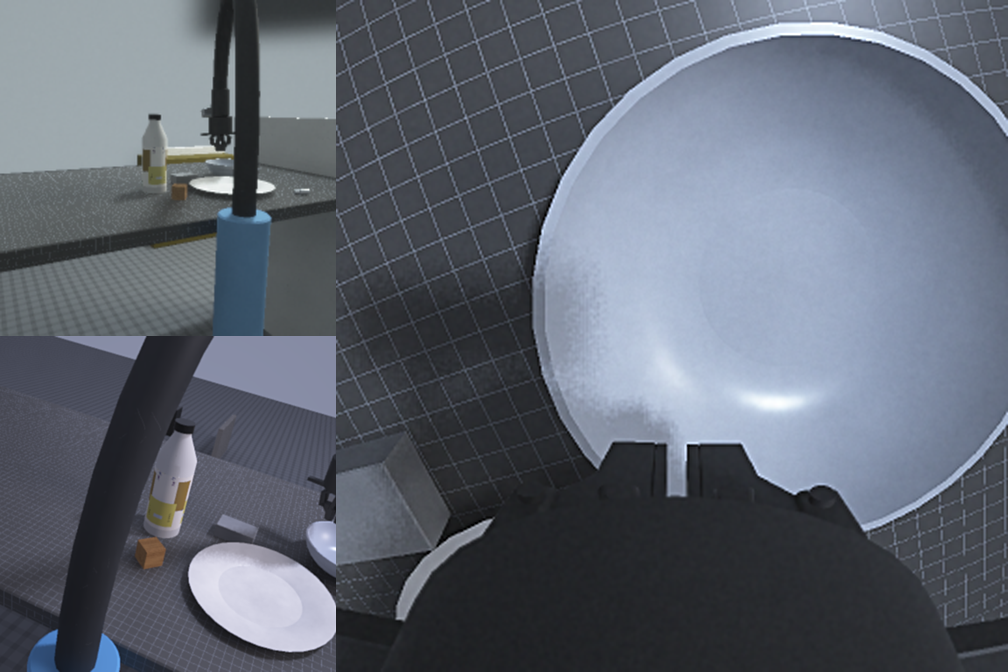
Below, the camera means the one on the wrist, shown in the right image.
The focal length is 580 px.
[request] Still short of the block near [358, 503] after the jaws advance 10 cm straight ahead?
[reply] no
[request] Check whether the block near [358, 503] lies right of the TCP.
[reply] no
